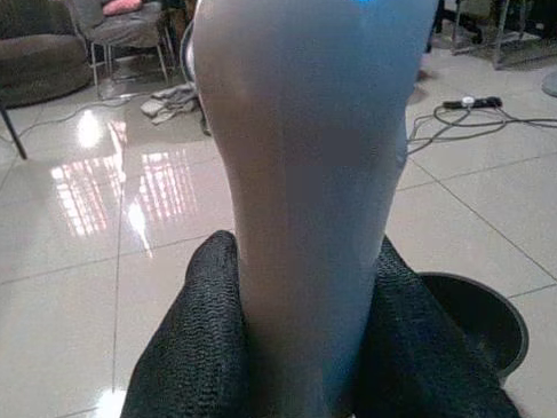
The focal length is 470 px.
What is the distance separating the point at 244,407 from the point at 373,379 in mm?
20

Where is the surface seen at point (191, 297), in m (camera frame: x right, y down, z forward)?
(-0.012, 0.013, 0.066)

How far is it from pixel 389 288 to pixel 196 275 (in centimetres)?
2.9

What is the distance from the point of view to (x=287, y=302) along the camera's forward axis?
0.197 ft

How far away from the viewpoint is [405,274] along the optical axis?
2.82 inches

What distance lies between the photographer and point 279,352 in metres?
0.065

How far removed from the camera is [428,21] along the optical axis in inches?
2.50

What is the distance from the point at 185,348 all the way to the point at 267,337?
12 millimetres

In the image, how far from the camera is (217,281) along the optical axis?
0.067 m

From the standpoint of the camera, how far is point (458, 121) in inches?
73.25

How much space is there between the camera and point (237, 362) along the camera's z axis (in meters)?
0.058

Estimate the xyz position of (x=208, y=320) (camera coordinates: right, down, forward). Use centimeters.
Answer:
(-0.9, 1.5, 6.1)

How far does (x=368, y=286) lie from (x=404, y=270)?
1.2cm

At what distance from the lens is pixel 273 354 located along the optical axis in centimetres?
6.6

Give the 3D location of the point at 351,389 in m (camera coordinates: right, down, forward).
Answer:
(0.011, 0.028, 0.072)

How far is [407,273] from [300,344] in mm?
21

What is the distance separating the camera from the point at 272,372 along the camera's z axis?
6.8cm
